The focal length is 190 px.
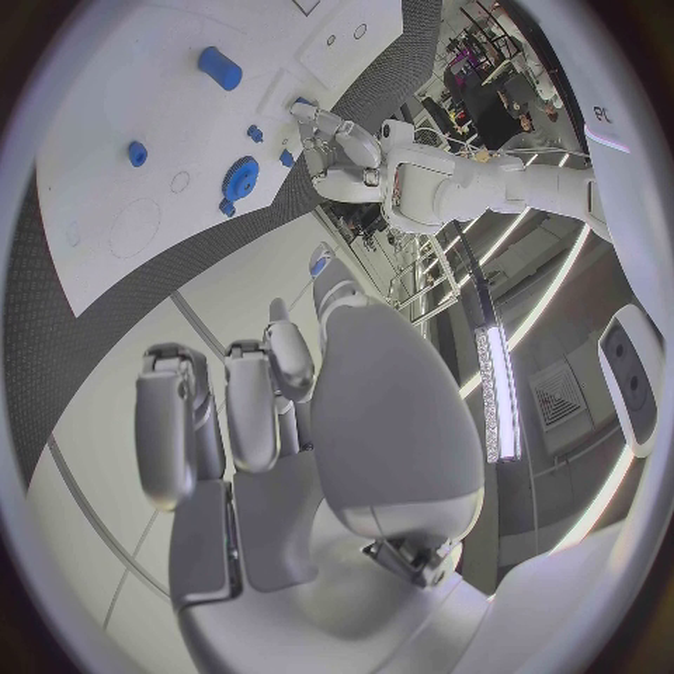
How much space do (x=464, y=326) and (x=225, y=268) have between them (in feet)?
10.892

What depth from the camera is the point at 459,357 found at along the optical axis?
257.1cm

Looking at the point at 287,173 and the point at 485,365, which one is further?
the point at 485,365

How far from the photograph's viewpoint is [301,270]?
1356 mm

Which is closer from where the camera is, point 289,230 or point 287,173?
point 287,173

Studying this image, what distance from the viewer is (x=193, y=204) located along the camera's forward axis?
0.624ft

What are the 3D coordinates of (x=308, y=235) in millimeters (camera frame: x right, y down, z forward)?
(-171, -629, 1391)

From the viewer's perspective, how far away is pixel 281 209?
1.630 ft

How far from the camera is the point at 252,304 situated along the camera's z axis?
1.104 metres

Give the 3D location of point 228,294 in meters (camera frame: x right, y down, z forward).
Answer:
(-0.590, -0.197, 1.000)

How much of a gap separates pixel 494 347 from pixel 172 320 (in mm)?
1381

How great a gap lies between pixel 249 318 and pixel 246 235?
0.722 m

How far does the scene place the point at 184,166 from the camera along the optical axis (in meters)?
0.135

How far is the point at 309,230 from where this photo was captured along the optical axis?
4.537ft

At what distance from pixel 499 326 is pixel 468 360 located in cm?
248.2

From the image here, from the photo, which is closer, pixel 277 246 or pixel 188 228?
pixel 188 228

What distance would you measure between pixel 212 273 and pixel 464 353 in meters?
3.220

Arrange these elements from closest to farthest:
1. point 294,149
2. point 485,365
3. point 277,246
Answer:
point 294,149, point 485,365, point 277,246

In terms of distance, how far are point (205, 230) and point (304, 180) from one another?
30.2 centimetres

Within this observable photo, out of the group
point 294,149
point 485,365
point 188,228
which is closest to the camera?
point 188,228

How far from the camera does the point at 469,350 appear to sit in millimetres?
2481

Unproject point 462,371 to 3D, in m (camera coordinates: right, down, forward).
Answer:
(1.994, 0.420, 2.447)

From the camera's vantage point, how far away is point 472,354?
242.6 cm
